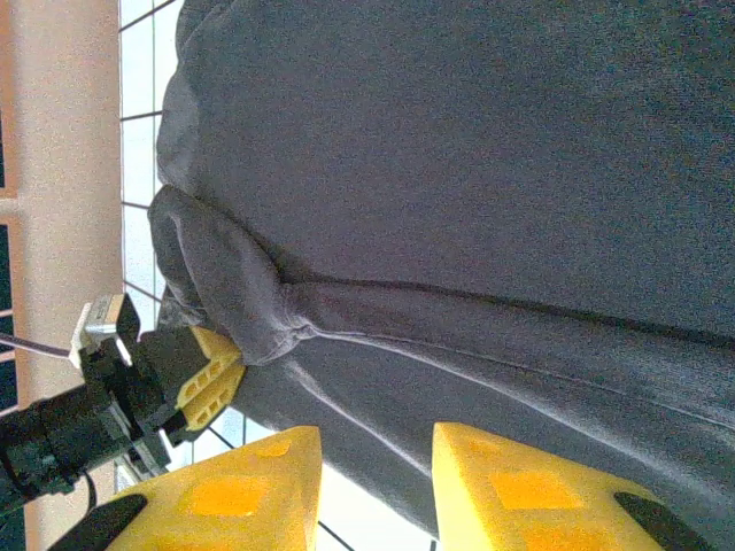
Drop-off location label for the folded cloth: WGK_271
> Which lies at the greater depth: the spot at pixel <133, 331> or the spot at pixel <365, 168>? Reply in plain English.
Given the spot at pixel <133, 331> and the spot at pixel <365, 168>, the farther one from the lens is the spot at pixel <133, 331>.
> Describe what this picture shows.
A large dark grey cloth lies partly folded on a white surface with dark grid lines, with a black robot arm with yellow fingers at its edge and another pair of yellow gripper fingers in the foreground.
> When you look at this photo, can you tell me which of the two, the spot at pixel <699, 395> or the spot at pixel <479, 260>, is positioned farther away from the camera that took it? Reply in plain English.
Of the spot at pixel <699, 395> and the spot at pixel <479, 260>, the more remote from the camera is the spot at pixel <479, 260>.
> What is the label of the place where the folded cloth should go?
WGK_271
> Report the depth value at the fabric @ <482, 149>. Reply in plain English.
The z-distance from the camera to the fabric @ <482, 149> is 0.209 m.
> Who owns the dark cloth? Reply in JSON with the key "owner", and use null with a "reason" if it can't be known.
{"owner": null, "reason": "The photo doesn't show who owns the cloth."}
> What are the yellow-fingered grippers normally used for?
Gripping and holding things
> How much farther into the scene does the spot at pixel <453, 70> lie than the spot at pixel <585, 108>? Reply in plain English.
In this image, the spot at pixel <453, 70> is behind the spot at pixel <585, 108> by roughly 0.040 m.
